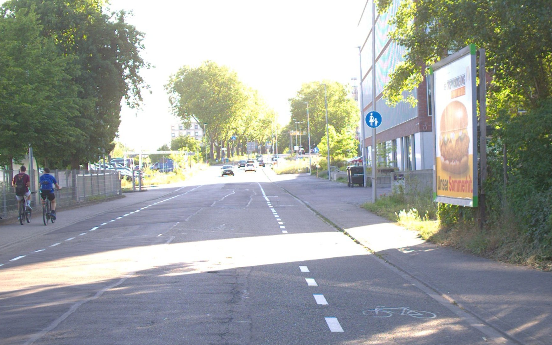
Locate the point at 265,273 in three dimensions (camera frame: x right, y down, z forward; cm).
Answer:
(-15, 151, 1641)

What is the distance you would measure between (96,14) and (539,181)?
3854cm

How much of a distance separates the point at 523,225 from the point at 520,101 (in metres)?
4.55

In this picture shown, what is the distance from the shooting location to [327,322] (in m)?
11.0

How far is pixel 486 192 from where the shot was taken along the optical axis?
18953 mm

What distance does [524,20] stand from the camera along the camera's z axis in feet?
60.8

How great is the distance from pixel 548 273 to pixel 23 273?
8259mm

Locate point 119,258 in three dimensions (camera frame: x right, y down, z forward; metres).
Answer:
(-2.78, 1.52, 19.22)

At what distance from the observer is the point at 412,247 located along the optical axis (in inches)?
880

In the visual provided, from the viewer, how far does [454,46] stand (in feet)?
67.7

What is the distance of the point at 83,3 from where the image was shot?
178ft

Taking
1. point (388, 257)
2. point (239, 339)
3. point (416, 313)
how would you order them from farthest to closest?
point (388, 257) > point (416, 313) > point (239, 339)

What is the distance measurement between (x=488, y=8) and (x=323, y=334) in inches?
452

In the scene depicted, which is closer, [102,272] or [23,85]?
[102,272]

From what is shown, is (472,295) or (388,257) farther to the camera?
(388,257)

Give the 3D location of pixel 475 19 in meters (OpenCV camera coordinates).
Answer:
(3.69, -2.81, 20.12)

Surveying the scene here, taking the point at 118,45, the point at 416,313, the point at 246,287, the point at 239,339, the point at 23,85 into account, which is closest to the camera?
the point at 239,339

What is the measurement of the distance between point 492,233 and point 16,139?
19.0m

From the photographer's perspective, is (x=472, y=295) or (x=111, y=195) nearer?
(x=472, y=295)

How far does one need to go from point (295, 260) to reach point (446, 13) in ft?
18.2

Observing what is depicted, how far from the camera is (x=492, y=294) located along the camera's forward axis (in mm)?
13259

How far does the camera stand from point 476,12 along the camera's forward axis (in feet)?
65.9

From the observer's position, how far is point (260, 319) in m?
11.2
